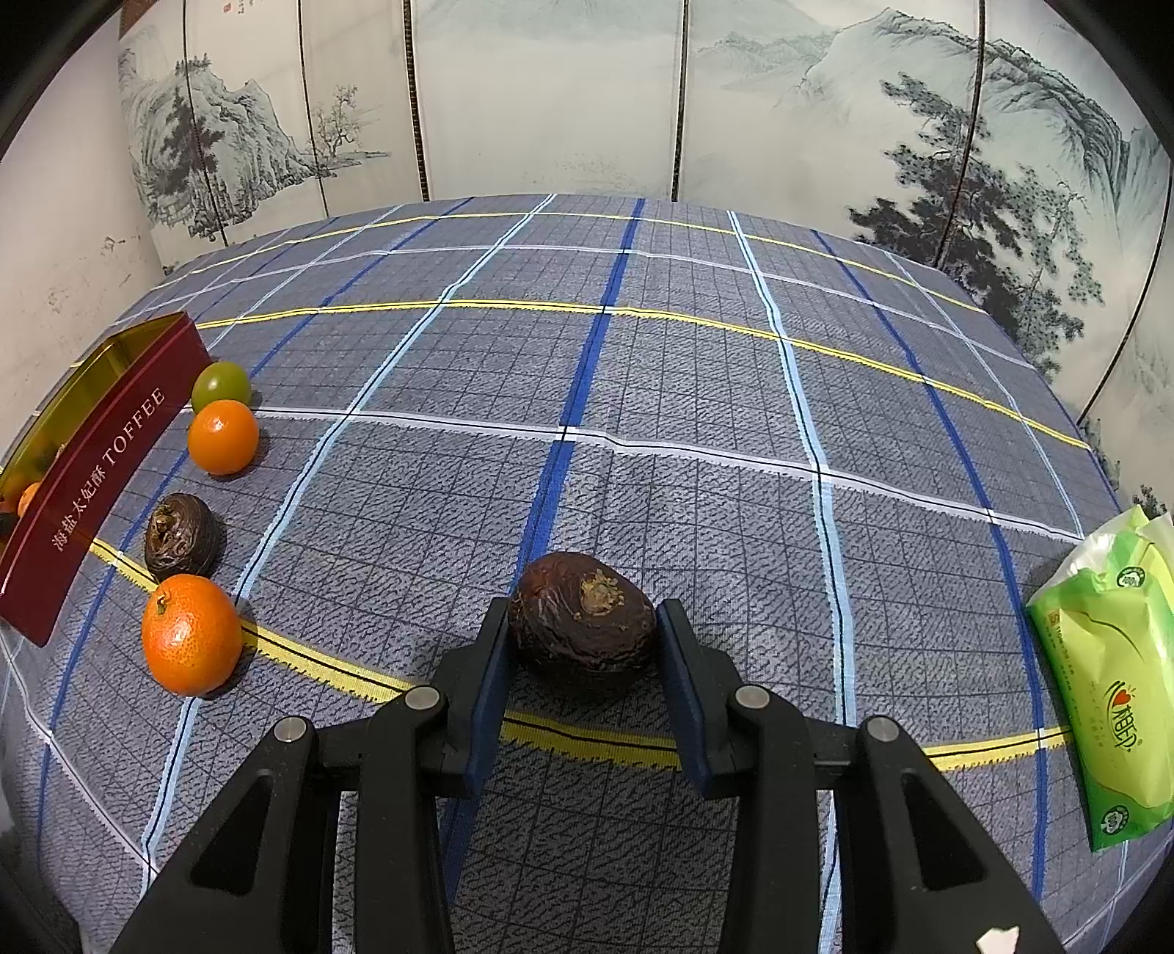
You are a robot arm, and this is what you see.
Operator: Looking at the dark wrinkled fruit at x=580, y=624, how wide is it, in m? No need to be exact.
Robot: 0.04 metres
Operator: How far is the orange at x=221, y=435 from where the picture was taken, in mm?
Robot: 148 millimetres
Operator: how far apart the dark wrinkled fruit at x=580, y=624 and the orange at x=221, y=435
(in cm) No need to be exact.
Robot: 17 centimetres
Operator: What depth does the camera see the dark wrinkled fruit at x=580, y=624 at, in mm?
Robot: 101 millimetres
